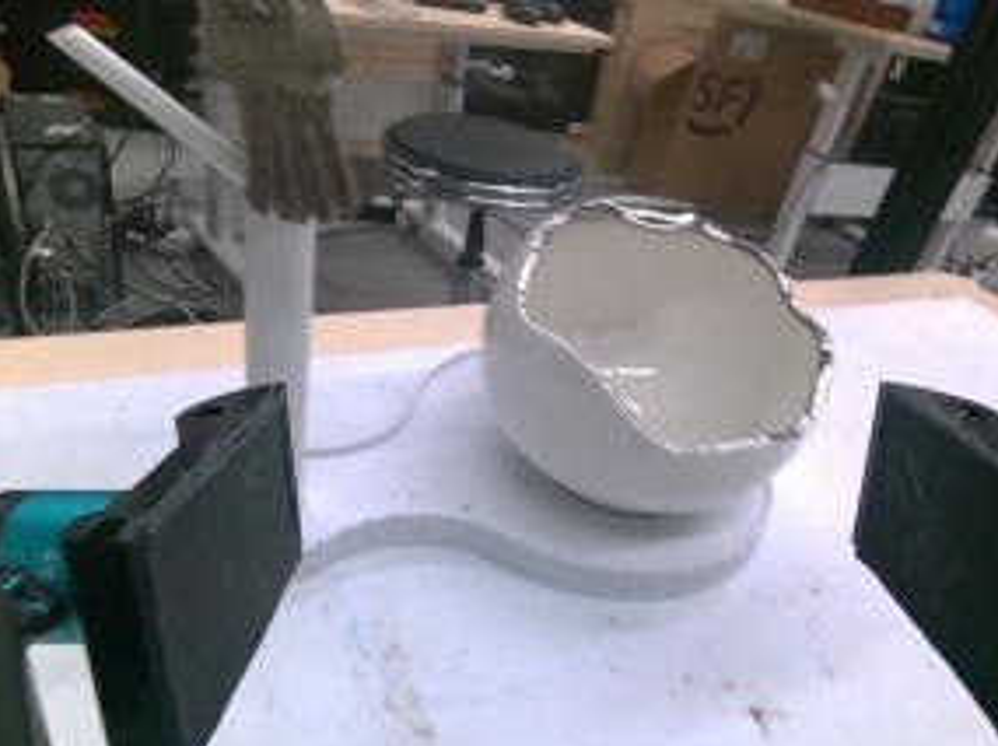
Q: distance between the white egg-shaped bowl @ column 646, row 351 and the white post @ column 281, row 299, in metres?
0.184m.
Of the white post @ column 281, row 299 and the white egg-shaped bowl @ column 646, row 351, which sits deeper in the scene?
The white egg-shaped bowl.
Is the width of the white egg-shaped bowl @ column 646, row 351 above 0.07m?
Yes.
